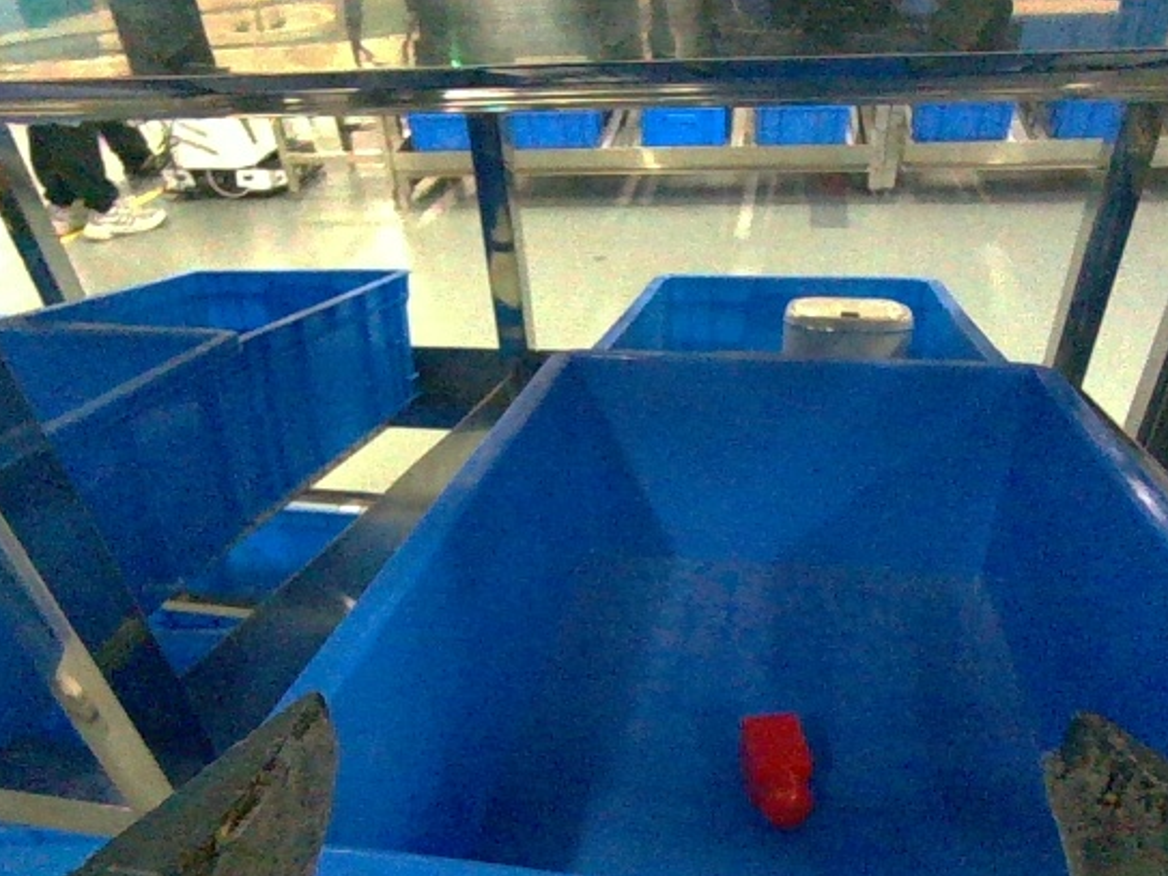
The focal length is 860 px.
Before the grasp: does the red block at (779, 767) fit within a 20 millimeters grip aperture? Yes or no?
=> No
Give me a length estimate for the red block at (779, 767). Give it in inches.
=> 2.4 inches
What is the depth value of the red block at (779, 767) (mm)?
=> 452 millimeters
